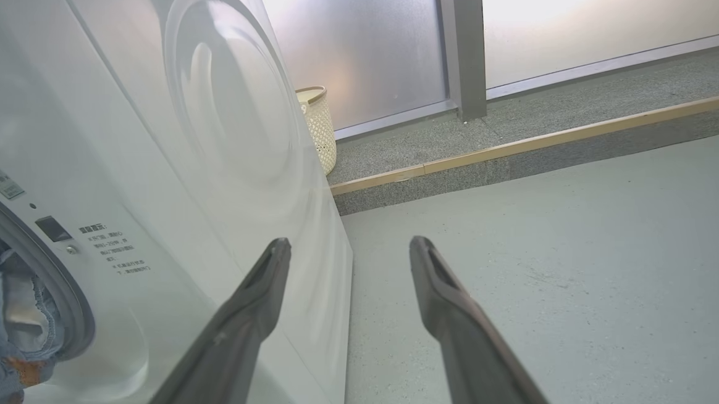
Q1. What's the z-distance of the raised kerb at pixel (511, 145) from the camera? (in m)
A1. 0.909 m

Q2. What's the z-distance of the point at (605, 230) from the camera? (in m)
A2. 0.715 m

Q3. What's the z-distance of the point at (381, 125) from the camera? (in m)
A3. 1.158 m

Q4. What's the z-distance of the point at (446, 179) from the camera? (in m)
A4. 0.972 m

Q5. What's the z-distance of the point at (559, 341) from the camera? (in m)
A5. 0.543 m

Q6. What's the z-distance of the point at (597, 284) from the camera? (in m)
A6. 0.609 m

